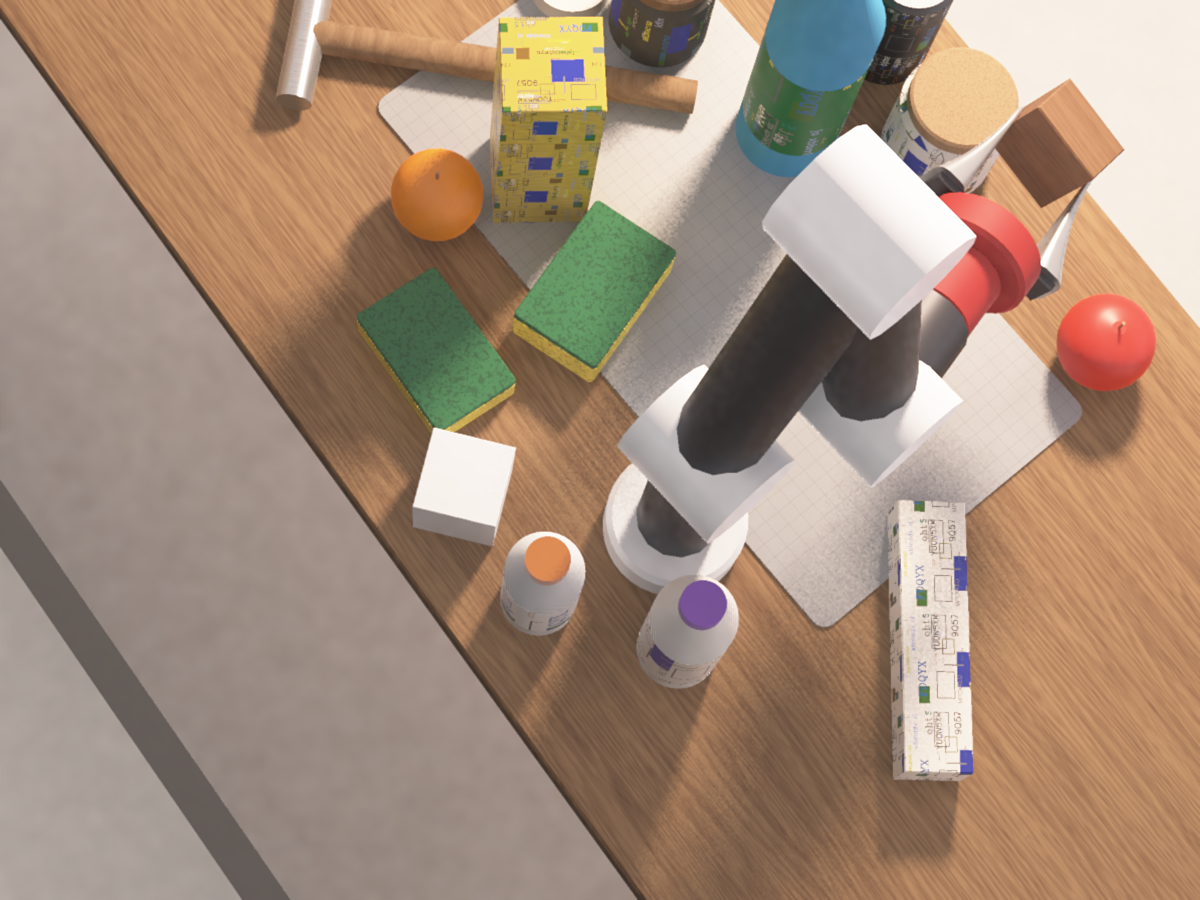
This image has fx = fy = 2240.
estimated depth of the block at (463, 487) ... 1.5 meters.
the block at (463, 487) to the sponge at (593, 291) dist ... 0.2 meters.
Euclidean point (775, 133)–the bottle at (687, 631) ... 0.4 meters.
the bottle at (687, 631) observed depth ... 1.4 meters.
camera range to point (937, 9) ... 1.6 meters.
measured depth of the sponge at (593, 291) ... 1.6 meters.
lens-to-point (775, 133) distance ... 1.6 meters.
farther target (point (322, 21), point (61, 551)) ... Point (61, 551).
